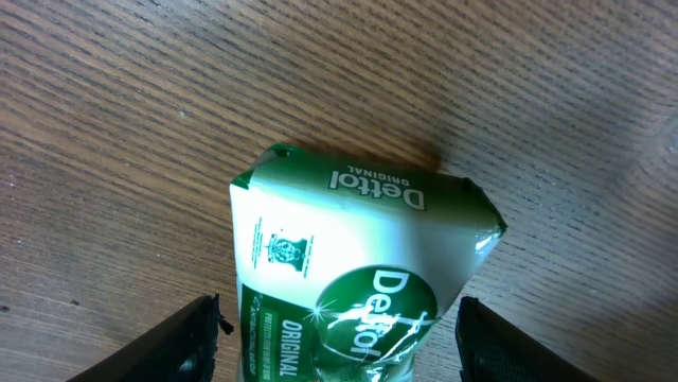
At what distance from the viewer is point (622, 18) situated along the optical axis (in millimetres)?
78

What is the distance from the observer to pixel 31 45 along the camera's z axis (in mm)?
81

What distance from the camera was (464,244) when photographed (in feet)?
0.23

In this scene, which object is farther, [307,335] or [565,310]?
[565,310]

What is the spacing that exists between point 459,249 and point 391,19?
53mm

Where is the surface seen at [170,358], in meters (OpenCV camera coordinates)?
(-0.035, 0.034, 0.070)

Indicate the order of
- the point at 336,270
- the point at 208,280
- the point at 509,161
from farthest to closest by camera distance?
the point at 208,280
the point at 509,161
the point at 336,270

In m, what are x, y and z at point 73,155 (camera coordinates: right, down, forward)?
(-0.074, -0.010, 0.094)

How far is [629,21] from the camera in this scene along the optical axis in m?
0.08

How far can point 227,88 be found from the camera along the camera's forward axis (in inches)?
3.36

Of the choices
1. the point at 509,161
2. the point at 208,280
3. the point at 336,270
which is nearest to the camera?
the point at 336,270

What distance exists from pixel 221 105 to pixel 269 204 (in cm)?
3.5

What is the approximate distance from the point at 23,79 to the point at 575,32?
0.13 meters

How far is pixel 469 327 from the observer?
87 millimetres

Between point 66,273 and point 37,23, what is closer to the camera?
point 37,23

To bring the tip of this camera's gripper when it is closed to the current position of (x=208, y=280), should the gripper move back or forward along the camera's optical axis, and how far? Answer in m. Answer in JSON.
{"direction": "forward", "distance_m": 0.021}

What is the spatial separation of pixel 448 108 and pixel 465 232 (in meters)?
0.03

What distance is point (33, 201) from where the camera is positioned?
101mm

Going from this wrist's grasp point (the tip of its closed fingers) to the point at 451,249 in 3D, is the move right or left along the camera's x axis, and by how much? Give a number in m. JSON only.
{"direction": "right", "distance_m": 0.024}

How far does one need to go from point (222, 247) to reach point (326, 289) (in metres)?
0.05

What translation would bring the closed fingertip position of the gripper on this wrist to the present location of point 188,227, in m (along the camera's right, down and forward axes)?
(-0.046, -0.023, 0.010)

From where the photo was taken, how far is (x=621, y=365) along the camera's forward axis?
0.14 metres

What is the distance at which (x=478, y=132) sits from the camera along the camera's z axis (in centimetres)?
9.1

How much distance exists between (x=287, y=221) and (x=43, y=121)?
0.245ft

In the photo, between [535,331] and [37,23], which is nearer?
[37,23]

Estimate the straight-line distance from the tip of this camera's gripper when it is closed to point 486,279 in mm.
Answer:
54

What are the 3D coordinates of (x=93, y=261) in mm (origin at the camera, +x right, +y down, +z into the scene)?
(-81, 23, 112)
